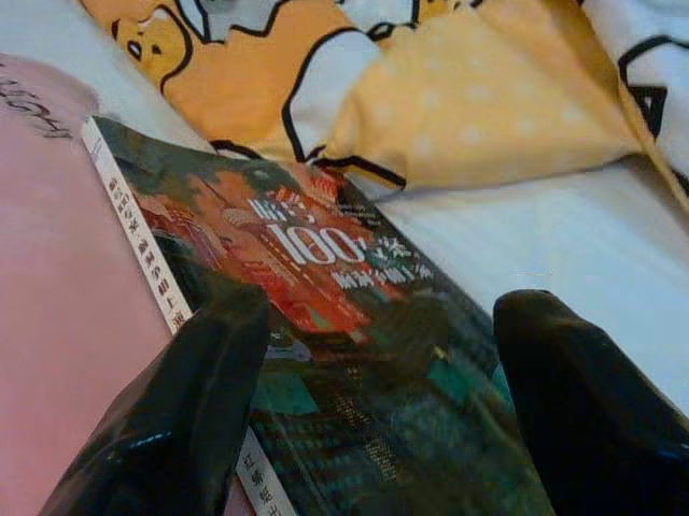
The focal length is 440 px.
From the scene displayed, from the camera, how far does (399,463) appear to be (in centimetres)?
11.9

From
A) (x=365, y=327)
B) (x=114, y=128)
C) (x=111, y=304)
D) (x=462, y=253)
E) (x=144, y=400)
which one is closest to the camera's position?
(x=144, y=400)

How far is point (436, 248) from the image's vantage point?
235 millimetres

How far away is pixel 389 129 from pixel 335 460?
17.9 cm

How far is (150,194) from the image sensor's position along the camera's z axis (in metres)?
0.160

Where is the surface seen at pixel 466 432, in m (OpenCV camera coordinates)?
(0.038, 0.055, 0.139)

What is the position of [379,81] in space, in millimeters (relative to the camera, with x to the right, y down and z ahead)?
(18, -102, 249)

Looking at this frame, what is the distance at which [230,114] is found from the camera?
0.281 metres

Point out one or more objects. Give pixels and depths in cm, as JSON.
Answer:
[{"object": "book", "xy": [324, 323], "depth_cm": 14.8}]

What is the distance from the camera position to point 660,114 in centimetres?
21.0

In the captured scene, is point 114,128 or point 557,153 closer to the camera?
point 114,128

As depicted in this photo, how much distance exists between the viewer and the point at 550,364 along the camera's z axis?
0.076 m

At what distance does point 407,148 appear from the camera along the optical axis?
0.236 m

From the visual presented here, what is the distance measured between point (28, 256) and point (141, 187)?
0.155 ft

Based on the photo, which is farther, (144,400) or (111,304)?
(111,304)

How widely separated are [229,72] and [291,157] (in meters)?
0.091

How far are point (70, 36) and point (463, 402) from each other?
0.418m

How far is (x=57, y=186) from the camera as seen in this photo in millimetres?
157
